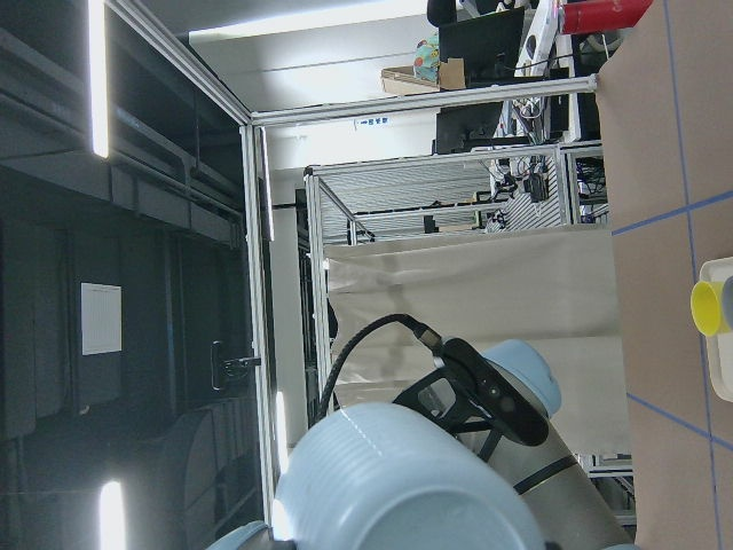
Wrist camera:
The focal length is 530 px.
(1) Which is nearest the camera out of point <247, 171> and point <345, 252>?
Solution: point <247, 171>
(2) Given point <640, 112> and point <446, 244>, return the one farther from the camera.
Solution: point <446, 244>
(3) distance camera point <609, 383>
Give it in centimeters. Write numbers in words.
Solution: one hundred eighty-three centimetres
